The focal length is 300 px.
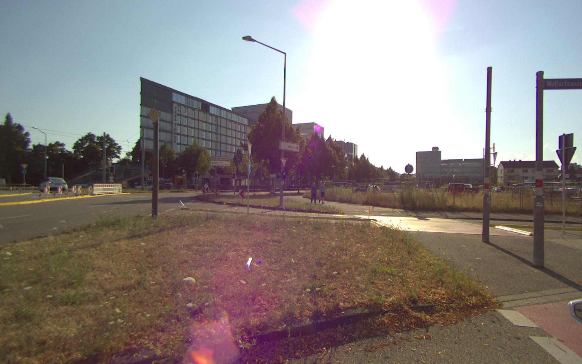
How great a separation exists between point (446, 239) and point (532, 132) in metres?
3.19

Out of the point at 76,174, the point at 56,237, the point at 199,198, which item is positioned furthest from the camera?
the point at 76,174

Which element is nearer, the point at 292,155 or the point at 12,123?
the point at 292,155

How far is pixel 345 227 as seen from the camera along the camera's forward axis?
8.55 m

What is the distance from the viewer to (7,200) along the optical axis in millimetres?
15289

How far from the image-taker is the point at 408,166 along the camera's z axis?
65.6ft

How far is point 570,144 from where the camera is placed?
9805 millimetres

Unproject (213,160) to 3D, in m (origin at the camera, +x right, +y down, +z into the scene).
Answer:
(-10.05, -2.94, 37.59)

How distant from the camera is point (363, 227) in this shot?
849 cm

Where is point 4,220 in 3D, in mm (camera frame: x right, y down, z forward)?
(-8885, 1076, 9184)

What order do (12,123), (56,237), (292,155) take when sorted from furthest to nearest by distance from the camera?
1. (12,123)
2. (292,155)
3. (56,237)

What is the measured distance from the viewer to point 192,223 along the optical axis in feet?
27.7

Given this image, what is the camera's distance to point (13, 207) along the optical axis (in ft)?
41.2

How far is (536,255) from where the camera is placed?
5824 mm

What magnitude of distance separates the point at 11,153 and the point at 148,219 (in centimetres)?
6046

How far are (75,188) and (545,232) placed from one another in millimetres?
29316

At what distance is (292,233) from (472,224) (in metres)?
7.46

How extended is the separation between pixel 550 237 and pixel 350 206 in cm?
1133

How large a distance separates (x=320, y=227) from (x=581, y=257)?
5.68m

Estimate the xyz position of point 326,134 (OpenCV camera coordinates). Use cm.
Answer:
(855, -1209, 7552)

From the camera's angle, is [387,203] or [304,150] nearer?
[387,203]

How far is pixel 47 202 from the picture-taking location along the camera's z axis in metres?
15.0
